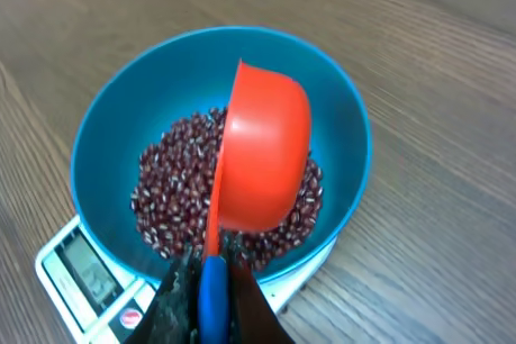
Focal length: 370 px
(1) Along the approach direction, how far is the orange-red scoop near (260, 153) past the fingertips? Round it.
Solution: 1 inch
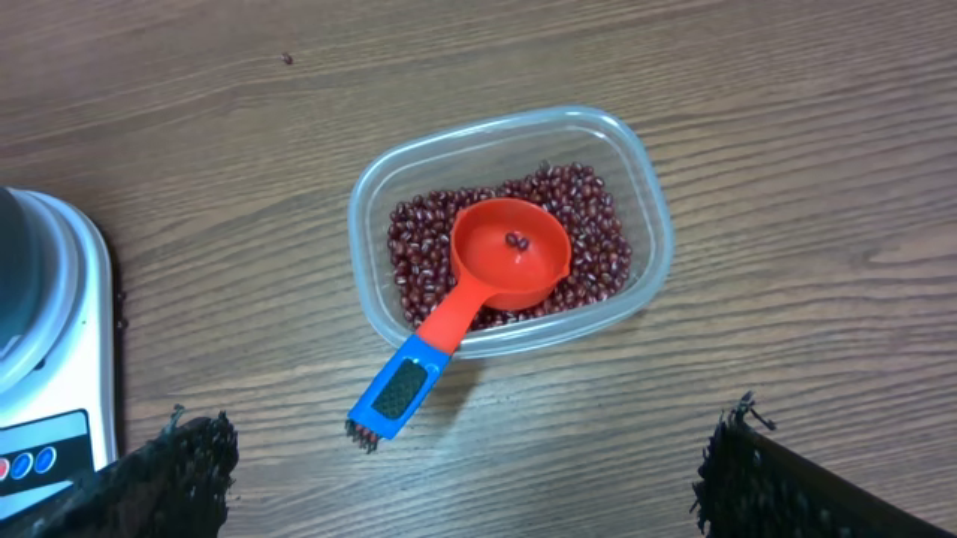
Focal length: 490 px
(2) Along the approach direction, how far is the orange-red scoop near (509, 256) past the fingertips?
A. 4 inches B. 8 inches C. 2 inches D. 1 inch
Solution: B
